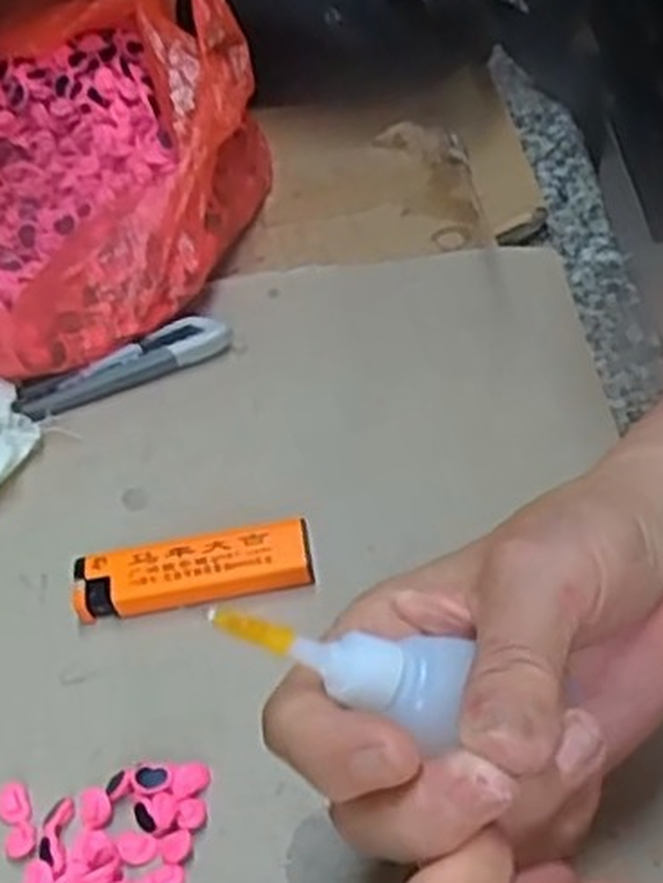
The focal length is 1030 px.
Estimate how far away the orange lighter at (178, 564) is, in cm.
35.3
